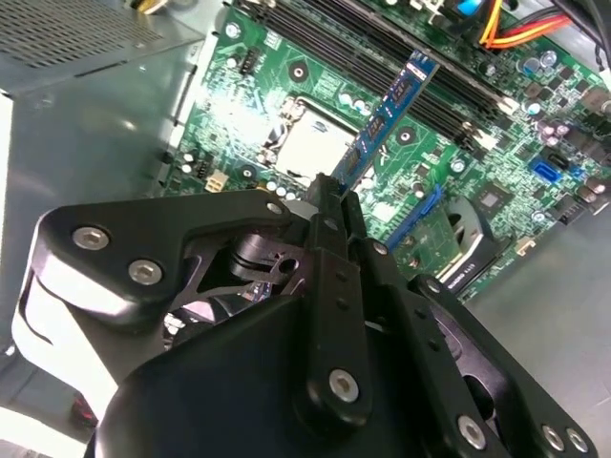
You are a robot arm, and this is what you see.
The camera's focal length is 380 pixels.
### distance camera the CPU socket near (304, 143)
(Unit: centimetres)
The distance between the lens and the CPU socket near (304, 143) is 23.8 cm.

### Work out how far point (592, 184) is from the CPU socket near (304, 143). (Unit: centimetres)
The Euclidean distance from point (592, 184) to the CPU socket near (304, 143) measures 17.7 cm.

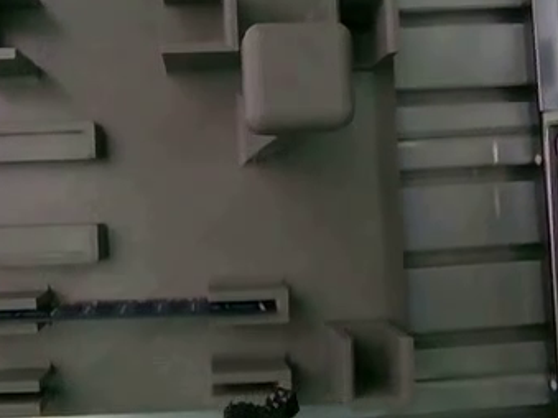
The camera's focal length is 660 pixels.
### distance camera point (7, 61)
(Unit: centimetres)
The distance between the lens and point (7, 61) is 26.4 cm.

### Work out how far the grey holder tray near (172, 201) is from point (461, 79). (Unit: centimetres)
The Euclidean distance from the grey holder tray near (172, 201) to point (461, 79) measures 15.5 cm.

